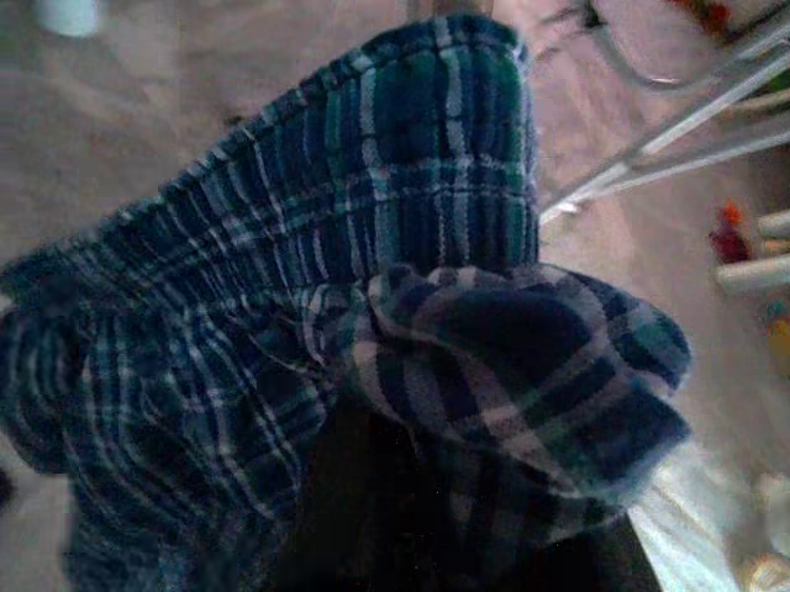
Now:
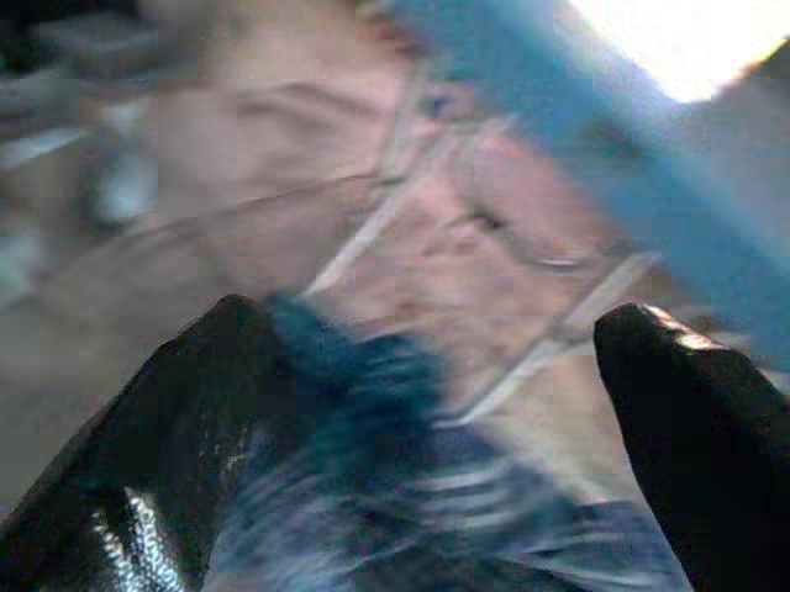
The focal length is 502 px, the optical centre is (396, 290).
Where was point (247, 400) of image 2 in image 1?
on the gripper
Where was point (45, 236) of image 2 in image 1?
out of view
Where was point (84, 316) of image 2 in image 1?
[147, 73]
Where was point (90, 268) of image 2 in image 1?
[150, 21]
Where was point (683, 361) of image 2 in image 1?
on the gripper
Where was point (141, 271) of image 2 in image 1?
[202, 34]
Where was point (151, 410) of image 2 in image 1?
on the gripper
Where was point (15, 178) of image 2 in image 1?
out of view
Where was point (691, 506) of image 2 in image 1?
on the gripper
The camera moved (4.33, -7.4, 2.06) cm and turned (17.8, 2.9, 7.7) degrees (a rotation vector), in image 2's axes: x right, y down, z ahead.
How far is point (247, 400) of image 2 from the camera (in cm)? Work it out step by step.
In image 1: it moves with the camera, so can't triangulate
Estimated depth ≈ 8.6 cm
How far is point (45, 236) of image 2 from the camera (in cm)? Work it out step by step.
In image 1: out of view, so can't triangulate
Estimated depth ≈ 83.0 cm
